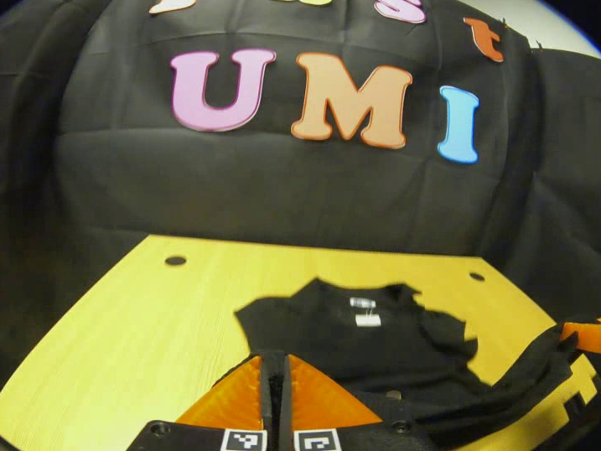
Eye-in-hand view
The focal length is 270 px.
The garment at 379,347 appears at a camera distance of 334 mm.
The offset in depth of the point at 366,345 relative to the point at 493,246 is -406 mm.
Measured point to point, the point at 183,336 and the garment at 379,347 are 285 mm apart.
